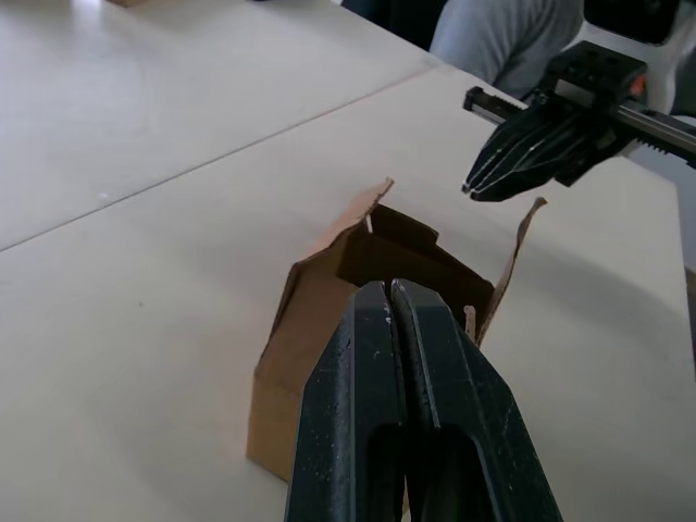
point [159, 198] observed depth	27.3 cm
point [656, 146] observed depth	18.8 cm
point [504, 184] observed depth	18.3 cm
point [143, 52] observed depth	39.3 cm
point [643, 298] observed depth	34.8 cm
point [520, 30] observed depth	80.5 cm
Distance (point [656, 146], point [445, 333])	17.9 cm
